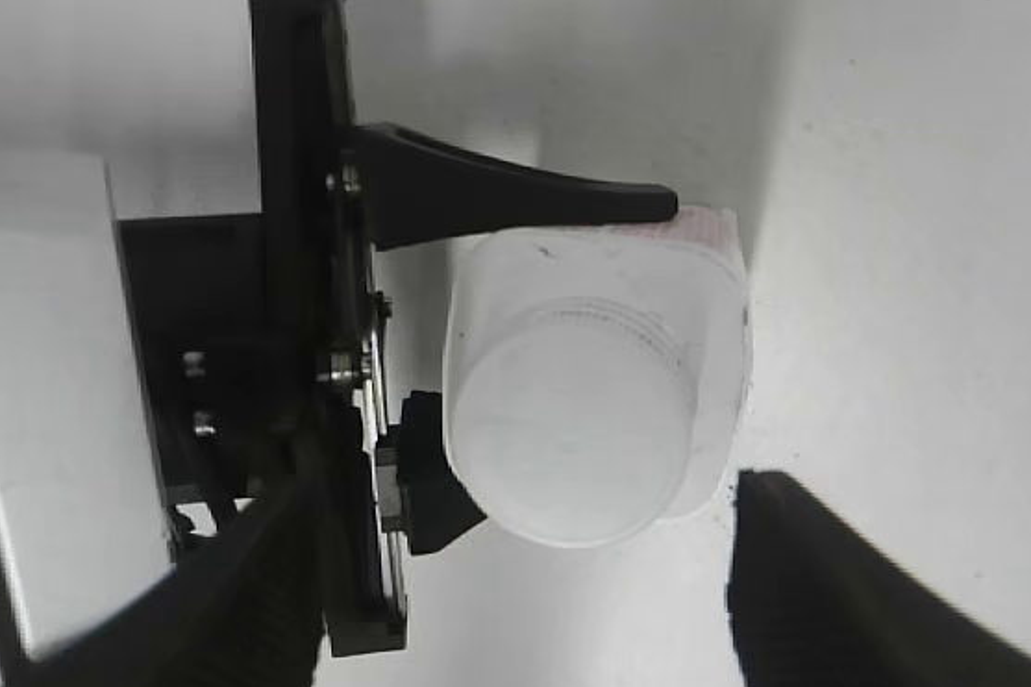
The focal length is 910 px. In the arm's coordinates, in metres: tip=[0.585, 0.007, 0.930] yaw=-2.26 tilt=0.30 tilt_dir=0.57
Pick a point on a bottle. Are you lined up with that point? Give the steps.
Bottle: at (717, 337)
Going straight down, the gripper lands at: (569, 462)
Offset right in the image ≈ 0.020 m
Offset up in the image ≈ 0.013 m
Image right, in the arm's axes = (cos(yaw), sin(yaw)) = (cos(-2.26), sin(-2.26)) = (-0.636, -0.772)
Image up, in the arm's axes = (-sin(yaw), cos(yaw)) = (0.772, -0.636)
Move = offset right * image right + offset up * image up = 0.020 * (-0.636, -0.772) + 0.013 * (0.772, -0.636) = (-0.003, -0.024) m
Goal = tip + move = (0.585, 0.007) + (-0.003, -0.024) = (0.582, -0.017) m
Distance to move = sqrt((-0.003)^2 + (-0.024)^2) = 0.024 m
Lined up (within 0.02 m)? 0.024 >= 0.02, so no
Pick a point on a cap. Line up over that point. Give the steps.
Cap: at (571, 413)
Going straight down, the gripper lands at: (569, 462)
Offset right in the image ≈ 0.000 m
Offset up in the image ≈ 0.008 m
Image right, in the arm's axes = (cos(yaw), sin(yaw)) = (cos(-2.26), sin(-2.26)) = (-0.636, -0.772)
Image up, in the arm's axes = (-sin(yaw), cos(yaw)) = (0.772, -0.636)
Move = offset right * image right + offset up * image up = 0.000 * (-0.636, -0.772) + 0.008 * (0.772, -0.636) = (0.006, -0.005) m
Goal = tip + move = (0.585, 0.007) + (0.006, -0.005) = (0.591, 0.002) m
Distance to move = sqrt(0.006^2 + (-0.005)^2) = 0.008 m
Lined up before the move (within 0.02 m)? 0.008 < 0.02, so yes
